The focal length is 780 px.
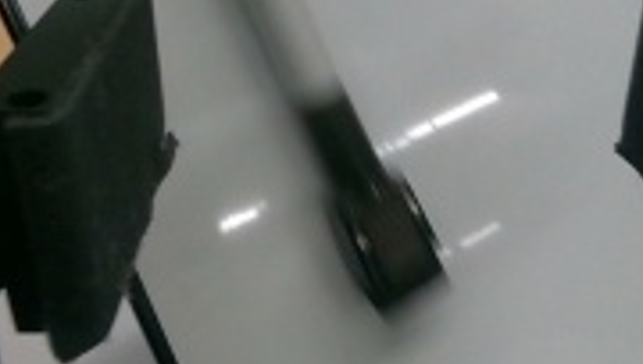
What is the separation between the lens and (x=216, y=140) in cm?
15.3

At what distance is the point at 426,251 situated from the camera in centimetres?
16.8

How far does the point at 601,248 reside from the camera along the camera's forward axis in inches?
7.44

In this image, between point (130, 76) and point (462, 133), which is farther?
point (462, 133)

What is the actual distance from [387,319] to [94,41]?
10.4 centimetres

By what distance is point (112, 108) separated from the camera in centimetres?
9.0

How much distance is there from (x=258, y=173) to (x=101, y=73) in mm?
72

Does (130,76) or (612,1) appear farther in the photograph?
(612,1)

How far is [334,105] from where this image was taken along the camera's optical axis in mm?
155

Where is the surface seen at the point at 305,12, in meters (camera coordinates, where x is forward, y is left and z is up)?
(0.151, 0.003, 0.034)

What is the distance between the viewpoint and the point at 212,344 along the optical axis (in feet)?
0.519

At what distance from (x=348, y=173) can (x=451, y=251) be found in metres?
0.035

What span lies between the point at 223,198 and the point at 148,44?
5.5cm

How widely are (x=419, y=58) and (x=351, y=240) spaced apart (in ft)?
0.143

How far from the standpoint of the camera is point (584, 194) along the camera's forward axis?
0.188m

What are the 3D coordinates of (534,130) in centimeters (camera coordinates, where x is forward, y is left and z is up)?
(18.3, -5.1, 1.2)

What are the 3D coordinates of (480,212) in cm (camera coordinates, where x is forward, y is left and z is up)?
(17.7, -3.6, -0.7)

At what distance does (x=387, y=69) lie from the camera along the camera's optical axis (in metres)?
0.171

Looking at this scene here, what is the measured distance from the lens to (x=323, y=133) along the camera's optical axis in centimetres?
15.6
